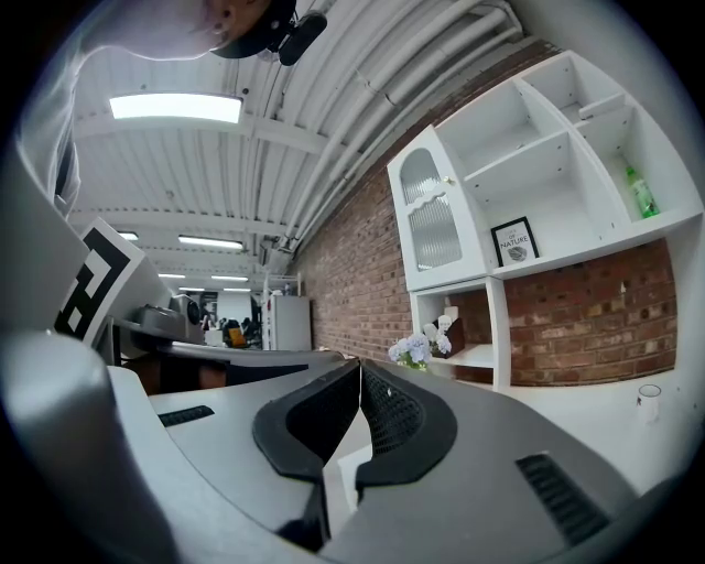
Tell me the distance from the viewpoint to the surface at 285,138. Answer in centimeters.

117.3cm

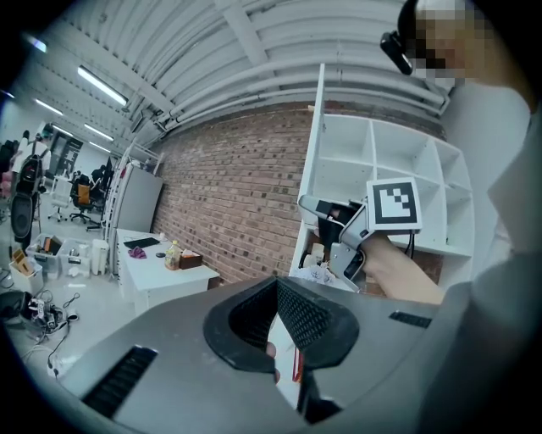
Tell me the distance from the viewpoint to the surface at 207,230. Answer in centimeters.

111.0cm

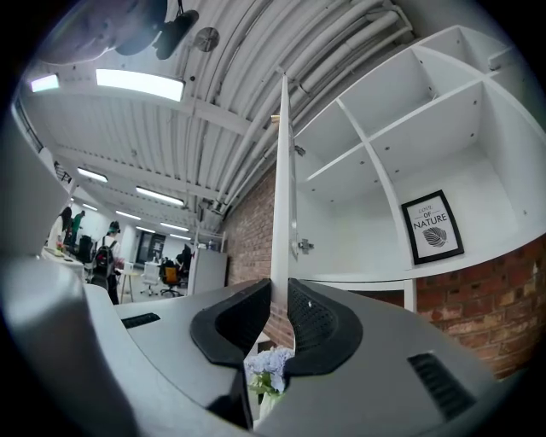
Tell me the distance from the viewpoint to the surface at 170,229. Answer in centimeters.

403.9cm

